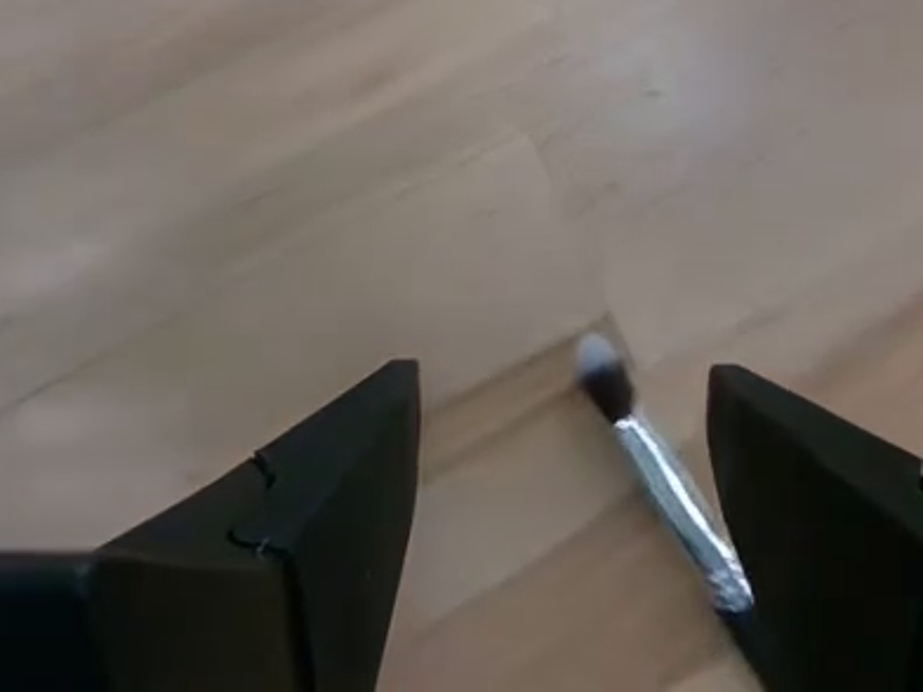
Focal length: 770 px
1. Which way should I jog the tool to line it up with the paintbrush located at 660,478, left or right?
Right, no doubt.
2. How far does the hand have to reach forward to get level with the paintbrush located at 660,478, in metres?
That'd be 0.008 metres.
